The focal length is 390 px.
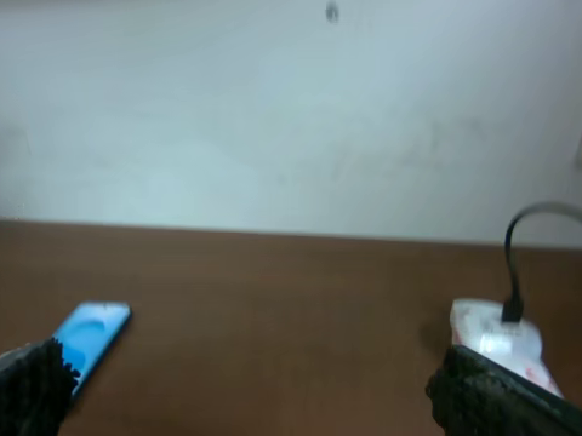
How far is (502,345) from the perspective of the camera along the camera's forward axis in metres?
0.373

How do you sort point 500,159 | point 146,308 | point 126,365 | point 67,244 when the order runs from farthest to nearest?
point 67,244 > point 500,159 > point 146,308 > point 126,365

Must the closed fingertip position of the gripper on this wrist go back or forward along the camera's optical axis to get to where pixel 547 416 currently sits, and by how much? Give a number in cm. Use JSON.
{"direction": "back", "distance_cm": 3.0}

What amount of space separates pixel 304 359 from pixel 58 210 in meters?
0.564

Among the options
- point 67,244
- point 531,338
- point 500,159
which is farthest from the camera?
point 67,244

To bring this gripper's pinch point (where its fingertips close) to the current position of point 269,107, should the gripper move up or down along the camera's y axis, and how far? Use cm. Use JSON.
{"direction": "up", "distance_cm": 20.2}

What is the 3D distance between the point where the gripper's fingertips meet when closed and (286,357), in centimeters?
35.2

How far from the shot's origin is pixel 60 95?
0.614m

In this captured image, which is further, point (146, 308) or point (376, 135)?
point (376, 135)

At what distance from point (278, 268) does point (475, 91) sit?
36.8cm

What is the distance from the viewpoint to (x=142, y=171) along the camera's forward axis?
2.162 ft

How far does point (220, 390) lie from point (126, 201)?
0.430 m

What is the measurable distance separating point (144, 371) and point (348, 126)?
16.86 inches

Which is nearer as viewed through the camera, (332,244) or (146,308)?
(146,308)

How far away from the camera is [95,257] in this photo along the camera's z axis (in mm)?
604

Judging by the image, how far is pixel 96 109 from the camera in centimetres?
61.9

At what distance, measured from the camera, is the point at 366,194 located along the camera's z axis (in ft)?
2.101

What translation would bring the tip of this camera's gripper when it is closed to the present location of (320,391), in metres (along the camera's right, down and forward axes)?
(0.037, 0.135, 0.292)

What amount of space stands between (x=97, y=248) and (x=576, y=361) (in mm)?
653

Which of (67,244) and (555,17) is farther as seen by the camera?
(67,244)

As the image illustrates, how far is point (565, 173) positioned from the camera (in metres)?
0.597

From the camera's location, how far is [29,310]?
19.11 inches

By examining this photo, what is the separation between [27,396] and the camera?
0.244ft

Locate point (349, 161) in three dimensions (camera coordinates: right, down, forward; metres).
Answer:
(0.089, -0.087, 0.620)

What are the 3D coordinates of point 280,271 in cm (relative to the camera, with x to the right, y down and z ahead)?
(-1.6, 7.8, 57.4)

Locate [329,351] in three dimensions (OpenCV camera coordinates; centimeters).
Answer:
(4.1, 14.6, 43.5)

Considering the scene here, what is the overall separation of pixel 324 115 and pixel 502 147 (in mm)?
257
